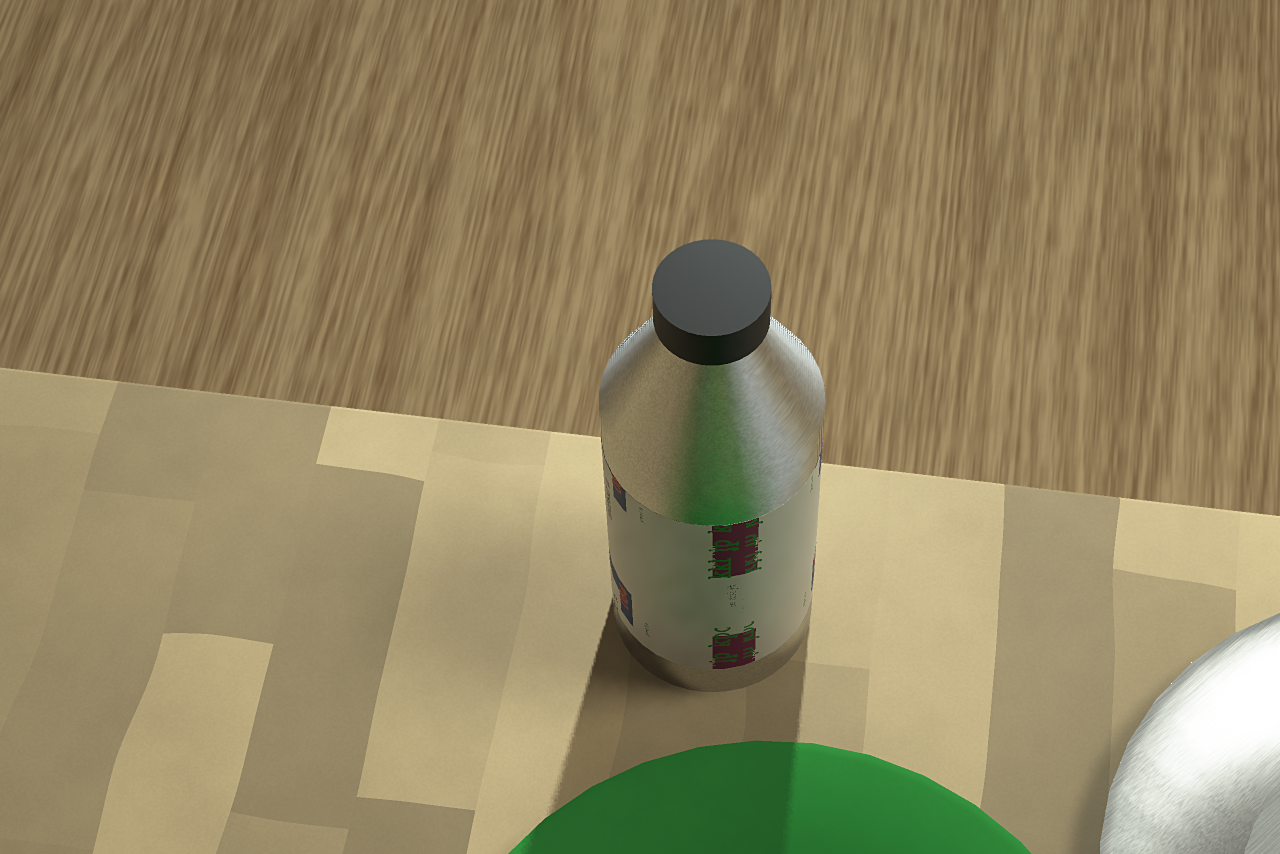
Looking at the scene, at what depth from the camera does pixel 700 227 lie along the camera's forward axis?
190.5 cm

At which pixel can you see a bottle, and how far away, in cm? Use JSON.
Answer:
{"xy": [712, 475], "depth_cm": 64.2}

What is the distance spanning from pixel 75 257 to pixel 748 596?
1309mm

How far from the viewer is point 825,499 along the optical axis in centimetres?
77.7

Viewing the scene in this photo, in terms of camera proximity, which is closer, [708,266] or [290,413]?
[708,266]

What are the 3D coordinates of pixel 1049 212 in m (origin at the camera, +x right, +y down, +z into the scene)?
(0.315, -0.165, 1.904)

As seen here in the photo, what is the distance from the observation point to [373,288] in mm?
1881

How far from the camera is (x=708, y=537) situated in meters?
0.664

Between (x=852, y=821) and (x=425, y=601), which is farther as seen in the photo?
(x=425, y=601)

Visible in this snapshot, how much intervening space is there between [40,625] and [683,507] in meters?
0.226

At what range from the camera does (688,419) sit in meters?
0.635

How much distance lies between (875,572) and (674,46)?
4.245 ft

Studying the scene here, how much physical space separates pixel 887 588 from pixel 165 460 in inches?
9.18

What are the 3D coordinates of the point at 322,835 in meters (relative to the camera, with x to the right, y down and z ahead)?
(-0.092, 0.119, 0.719)

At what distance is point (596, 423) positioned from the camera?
181.0 centimetres

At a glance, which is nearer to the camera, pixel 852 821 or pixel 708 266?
pixel 708 266

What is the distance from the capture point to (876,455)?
5.868 feet

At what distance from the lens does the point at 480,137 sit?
195.9 centimetres
